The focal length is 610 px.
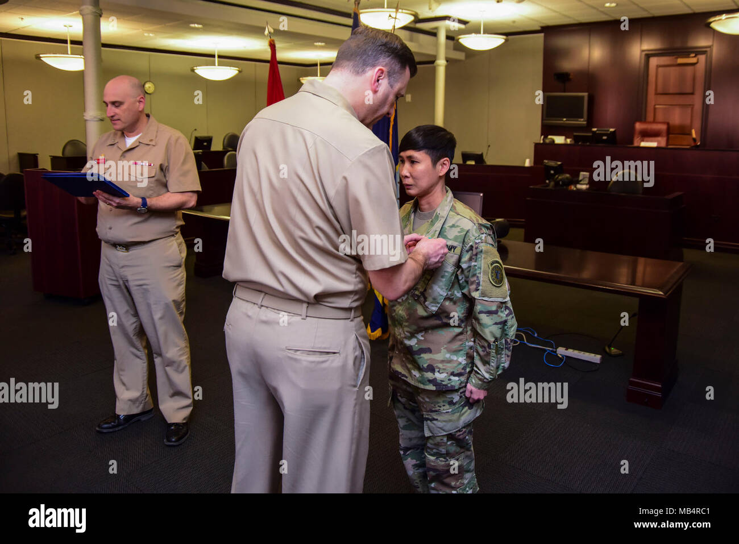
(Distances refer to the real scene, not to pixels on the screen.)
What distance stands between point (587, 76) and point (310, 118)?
33.6ft

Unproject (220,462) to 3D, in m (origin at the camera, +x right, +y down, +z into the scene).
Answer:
(-0.66, 0.84, 2.70)

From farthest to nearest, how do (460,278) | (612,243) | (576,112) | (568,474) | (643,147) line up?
1. (576,112)
2. (643,147)
3. (612,243)
4. (568,474)
5. (460,278)

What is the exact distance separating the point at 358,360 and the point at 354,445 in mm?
209

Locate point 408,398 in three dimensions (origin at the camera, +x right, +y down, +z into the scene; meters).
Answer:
(0.13, 0.42, 2.02)

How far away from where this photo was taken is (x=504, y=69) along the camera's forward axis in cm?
1212

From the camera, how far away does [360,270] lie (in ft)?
4.78

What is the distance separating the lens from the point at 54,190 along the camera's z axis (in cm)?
524

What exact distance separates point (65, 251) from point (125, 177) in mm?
2973

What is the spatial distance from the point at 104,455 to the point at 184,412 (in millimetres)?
386

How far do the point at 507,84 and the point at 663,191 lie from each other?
5014 millimetres

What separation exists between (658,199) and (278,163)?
6.18 metres

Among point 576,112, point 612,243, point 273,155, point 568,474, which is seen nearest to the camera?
point 273,155

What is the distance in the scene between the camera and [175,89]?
499 inches

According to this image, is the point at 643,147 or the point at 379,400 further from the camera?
the point at 643,147

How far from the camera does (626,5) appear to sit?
8703 millimetres

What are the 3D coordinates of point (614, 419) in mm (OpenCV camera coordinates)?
(1272, 768, 3168)

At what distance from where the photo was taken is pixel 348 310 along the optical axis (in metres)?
1.44

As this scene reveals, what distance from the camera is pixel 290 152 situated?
137 cm

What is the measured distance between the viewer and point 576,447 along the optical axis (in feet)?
9.45

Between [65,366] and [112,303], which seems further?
[65,366]

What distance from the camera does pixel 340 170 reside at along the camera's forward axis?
4.32ft
